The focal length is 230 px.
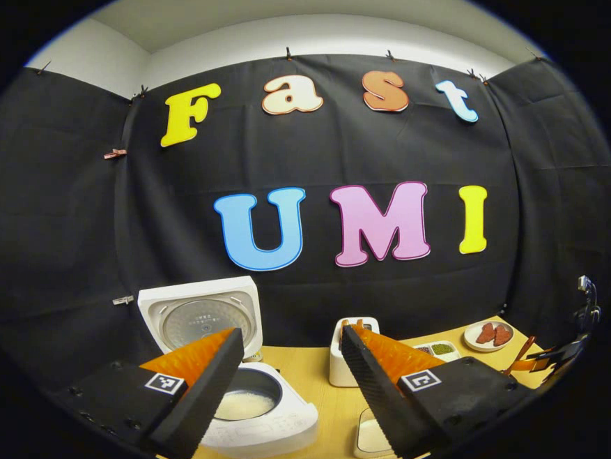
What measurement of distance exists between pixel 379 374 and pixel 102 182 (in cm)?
111.0

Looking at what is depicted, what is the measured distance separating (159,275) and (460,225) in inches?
48.97

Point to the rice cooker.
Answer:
[257, 420]

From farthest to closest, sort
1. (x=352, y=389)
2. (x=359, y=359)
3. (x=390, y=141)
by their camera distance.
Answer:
1. (x=390, y=141)
2. (x=352, y=389)
3. (x=359, y=359)

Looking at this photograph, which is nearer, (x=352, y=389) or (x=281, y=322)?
(x=352, y=389)

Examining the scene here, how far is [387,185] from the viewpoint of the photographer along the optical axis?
0.728 metres

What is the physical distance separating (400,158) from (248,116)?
1.998 ft

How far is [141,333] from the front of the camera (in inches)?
28.65

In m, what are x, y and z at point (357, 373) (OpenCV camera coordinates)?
(0.033, 0.096, 0.104)

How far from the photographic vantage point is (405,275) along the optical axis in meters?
0.731

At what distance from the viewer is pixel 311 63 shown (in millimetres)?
733

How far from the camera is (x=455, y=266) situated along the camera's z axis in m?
0.711

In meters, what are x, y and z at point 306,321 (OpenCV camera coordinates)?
(0.011, 0.385, 0.764)

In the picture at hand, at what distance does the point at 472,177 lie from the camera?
694 mm

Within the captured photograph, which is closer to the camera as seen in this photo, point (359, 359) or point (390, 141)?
point (359, 359)

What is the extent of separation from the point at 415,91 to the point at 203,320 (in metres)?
1.166

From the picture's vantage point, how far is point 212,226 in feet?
2.556

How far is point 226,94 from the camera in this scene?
0.753m
